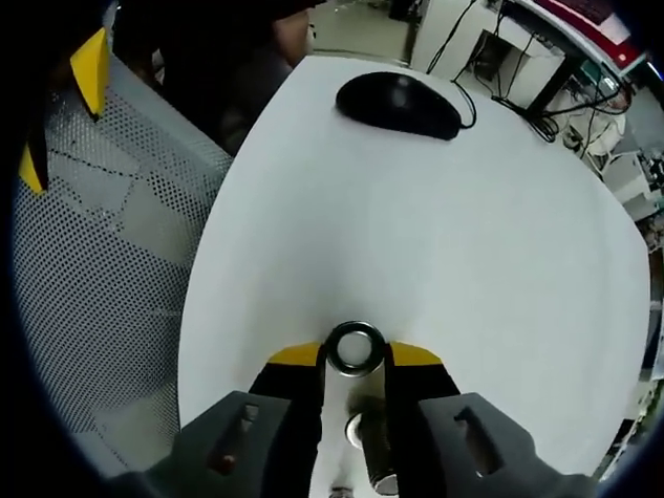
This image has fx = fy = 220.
depth at the washer at (355, 347) (m) ... 0.126
camera-to-mouse at (397, 104) distance (m) ... 0.146
the washer at (355, 347) to the spot at pixel (429, 302) dist (m) ... 0.056
distance the mouse at (397, 104) to the spot at pixel (241, 241) (m) ... 0.160
